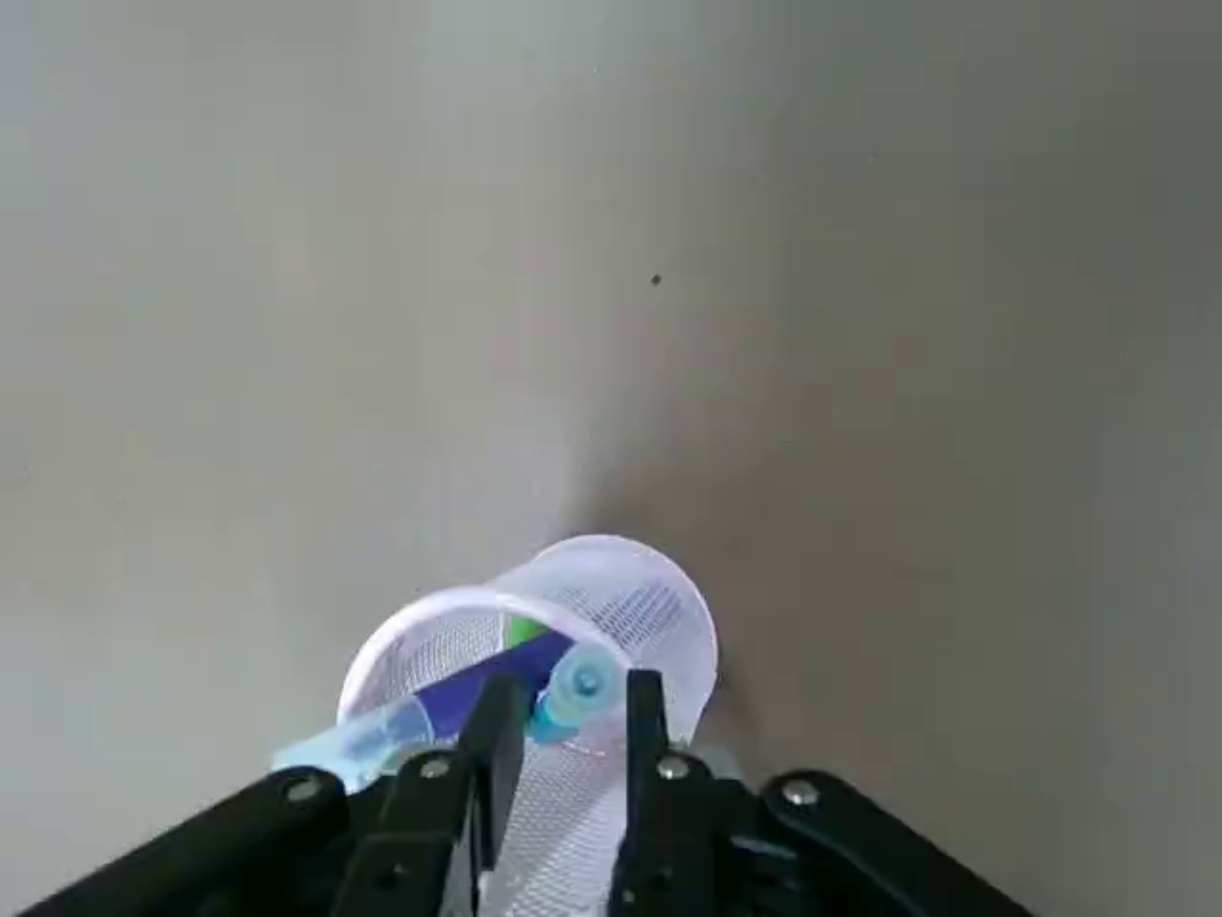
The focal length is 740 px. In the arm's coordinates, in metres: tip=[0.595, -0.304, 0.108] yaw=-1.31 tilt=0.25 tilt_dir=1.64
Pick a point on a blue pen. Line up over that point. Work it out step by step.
Blue pen: at (568, 686)
Going straight down, the gripper lands at: (597, 681)
Offset right in the picture ≈ -0.007 m
Offset up in the picture ≈ -0.002 m
Picture right, in the arm's axes = (cos(yaw), sin(yaw)) = (cos(-1.31), sin(-1.31)) = (0.258, -0.966)
Picture up, in the arm's axes = (-sin(yaw), cos(yaw)) = (0.966, 0.258)
Move = offset right × picture right + offset up × picture up = -0.007 × (0.258, -0.966) + (-0.002) × (0.966, 0.258) = (-0.004, 0.006) m
Goal = tip + move = (0.595, -0.304) + (-0.004, 0.006) = (0.591, -0.298) m
Distance to move = √((-0.004)² + 0.006²) = 0.007 m
Lined up before the move (within 0.02 m)? 0.007 < 0.02, so yes
